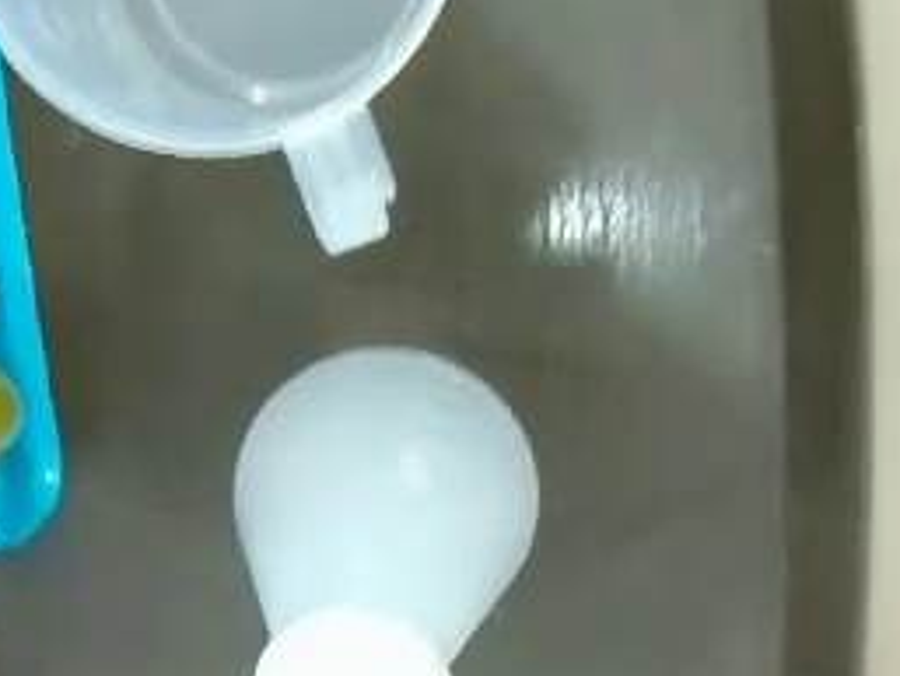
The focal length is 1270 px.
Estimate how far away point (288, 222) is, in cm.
34.2
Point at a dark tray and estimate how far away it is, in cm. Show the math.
Pixel: (621, 127)
Opposite edges: (40, 271), (859, 271)
Span in the image = 859 − 40 = 819 px
Actual span ≈ 22.5 cm
Distance = focal length × actual span ÷ span in the image = 1270 × 22.5 ÷ 819 = 34.9 cm
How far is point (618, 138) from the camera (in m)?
0.32
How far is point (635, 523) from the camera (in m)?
0.35
